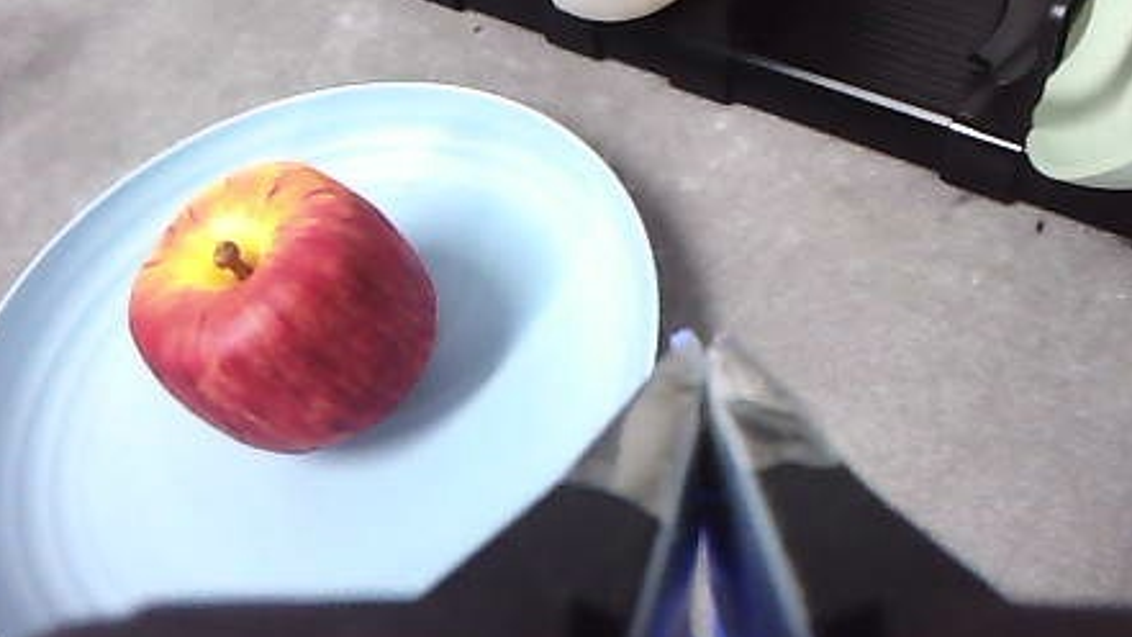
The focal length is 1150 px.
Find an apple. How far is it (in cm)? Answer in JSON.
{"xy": [281, 301], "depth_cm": 27.9}
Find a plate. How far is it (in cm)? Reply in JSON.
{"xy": [519, 286], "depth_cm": 35.6}
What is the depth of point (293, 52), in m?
0.44
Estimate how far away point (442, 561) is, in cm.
30.4
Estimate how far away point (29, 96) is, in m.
0.44
